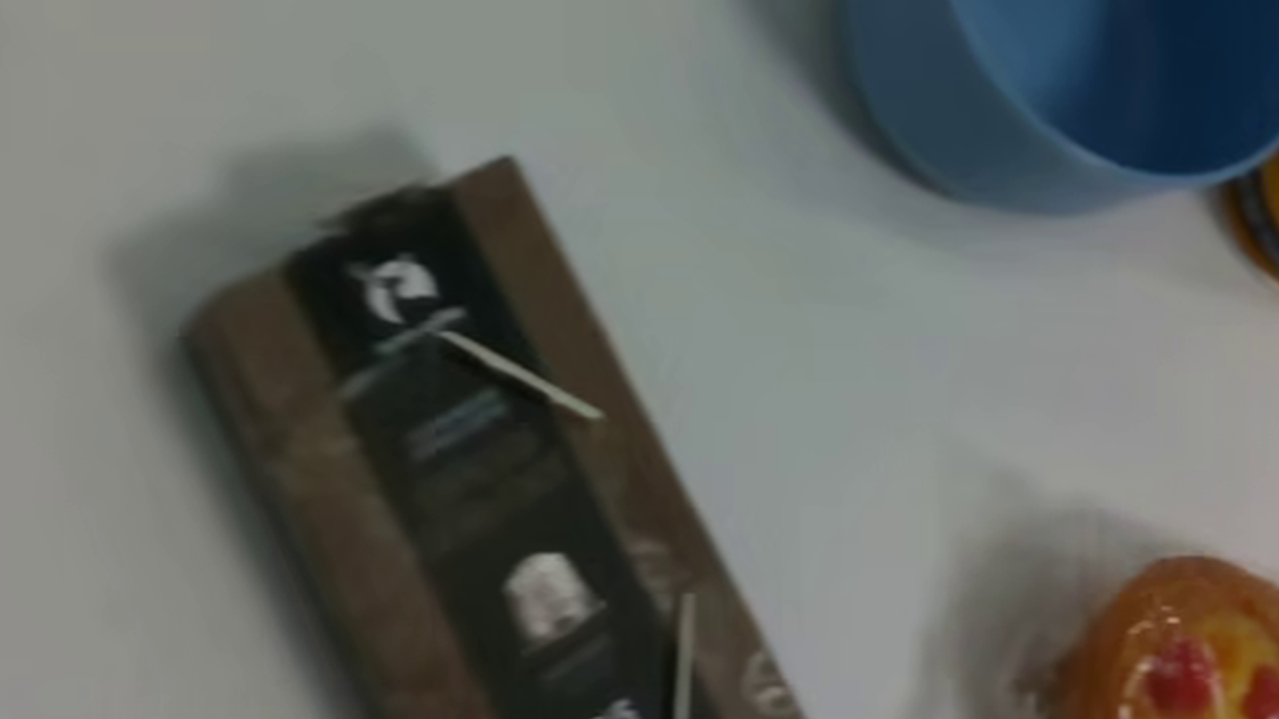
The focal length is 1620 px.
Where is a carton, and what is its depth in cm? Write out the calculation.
Position in the image: (514, 549)
Edge pixels: (345, 664), (681, 488)
Apparent size = √((681 - 345)² + (664 - 488)²) = 379 px
Physical size ≈ 6.8 cm
Distance = focal length × physical size / apparent size = 1620 × 6.8 / 379 = 29.1 cm
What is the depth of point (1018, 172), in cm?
34.8
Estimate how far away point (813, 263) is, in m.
0.362
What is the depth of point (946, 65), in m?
0.342
